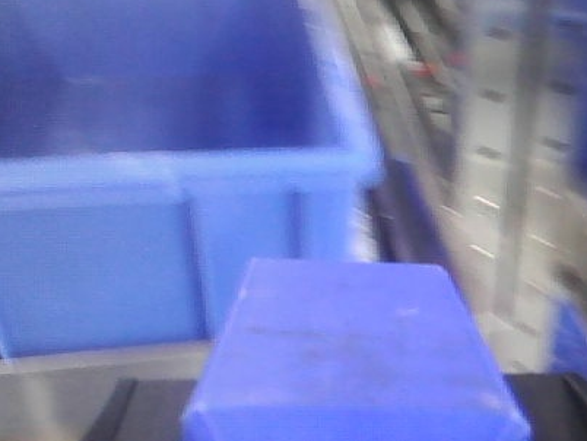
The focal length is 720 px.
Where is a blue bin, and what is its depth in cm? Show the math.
Position in the image: (357, 434)
Edge pixels: (183, 432), (529, 432)
Size in the image = 529 - 183 = 346 px
Real size ≈ 3.9 cm
Distance from the camera = focal length · real size / size in the image = 720 · 3.9 / 346 = 8.1 cm
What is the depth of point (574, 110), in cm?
57.4
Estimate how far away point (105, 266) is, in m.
0.448
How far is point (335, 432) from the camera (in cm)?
8.0
